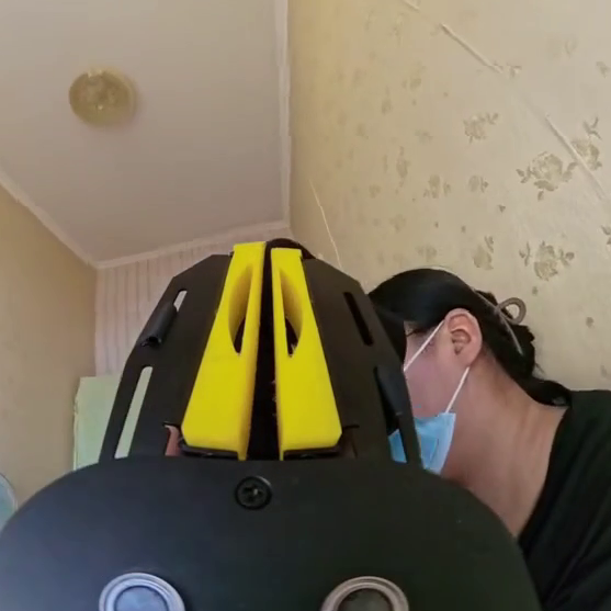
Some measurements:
<question>Along the viewing direction, how far away is point x=30, y=344?</question>
<answer>Around 1.84 m</answer>
<question>What's the distance from my viewpoint to point x=10, y=399?</question>
<answer>Around 1.55 m</answer>
<question>Please determine how far apart point x=117, y=67 and point x=196, y=1 are.</question>
<answer>Around 0.58 m</answer>
<question>Depth of point x=105, y=212 minus depth of point x=123, y=159?</question>
<answer>Around 0.42 m</answer>
<question>how far away is point x=30, y=344 from point x=105, y=212</question>
<answer>Around 1.29 m</answer>
<question>how far away is point x=123, y=159 from point x=148, y=42</question>
<answer>Around 0.91 m</answer>
<question>Which one's further back, point x=117, y=67 or point x=196, y=1?</question>
<answer>Point x=117, y=67</answer>
<question>How far away does point x=148, y=42 sit from the point where this was shot?</question>
<answer>Around 1.09 m</answer>
